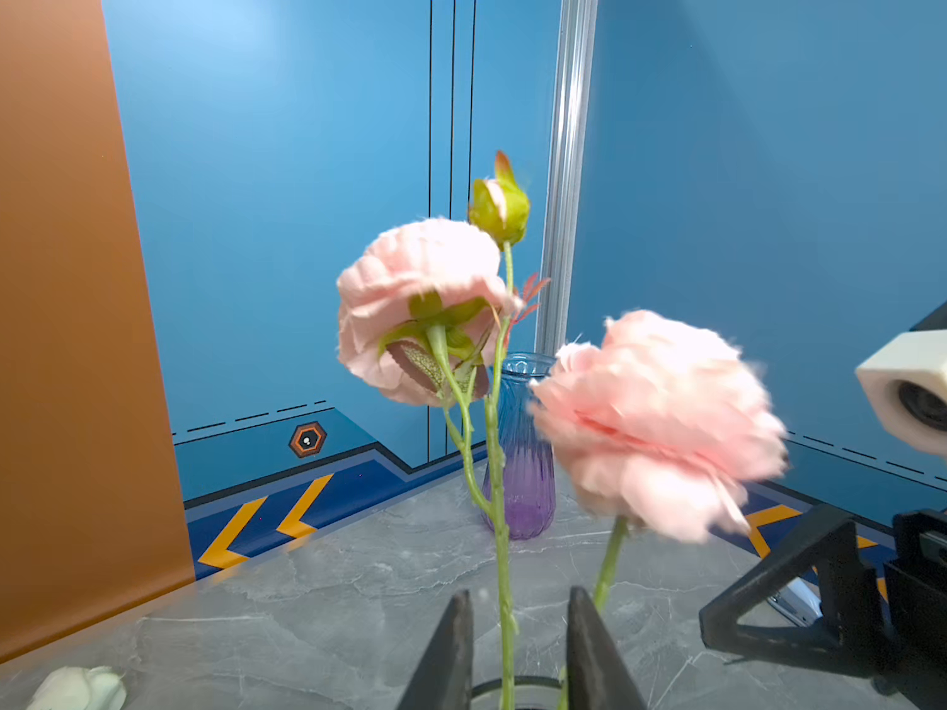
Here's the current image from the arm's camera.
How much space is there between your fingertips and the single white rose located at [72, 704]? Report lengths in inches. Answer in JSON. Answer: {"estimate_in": 17.1}
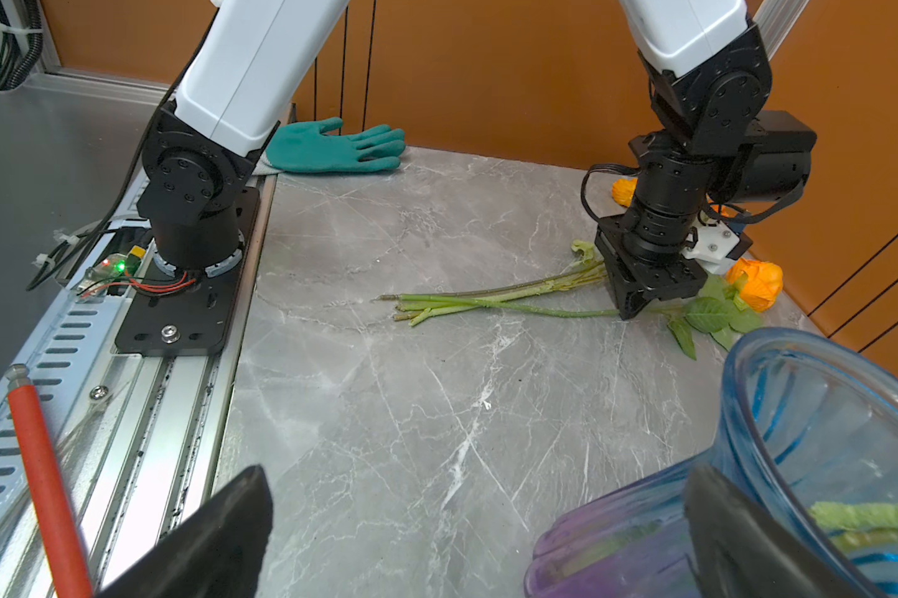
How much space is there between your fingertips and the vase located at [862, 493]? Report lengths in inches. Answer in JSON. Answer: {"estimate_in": 6.4}
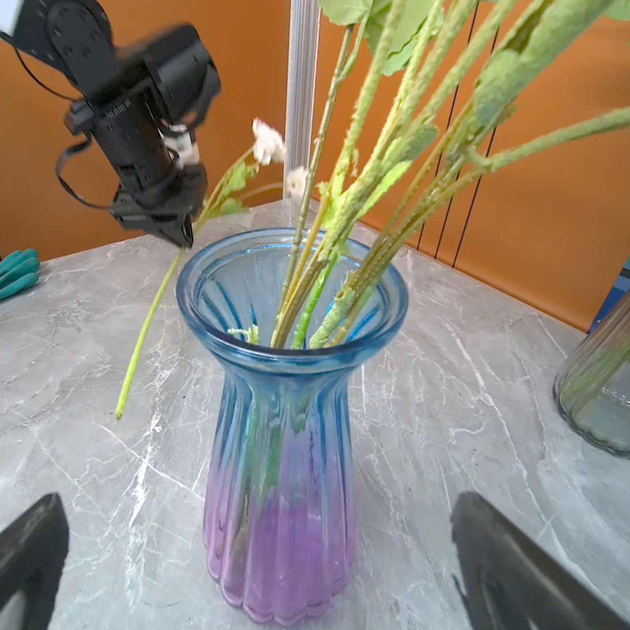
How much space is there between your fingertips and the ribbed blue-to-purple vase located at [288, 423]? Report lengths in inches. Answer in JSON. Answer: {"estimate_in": 3.1}
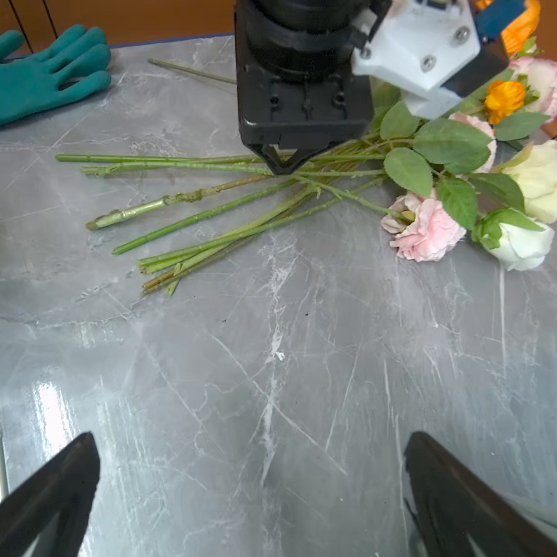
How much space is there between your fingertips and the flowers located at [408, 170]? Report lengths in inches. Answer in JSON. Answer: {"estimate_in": 11.3}
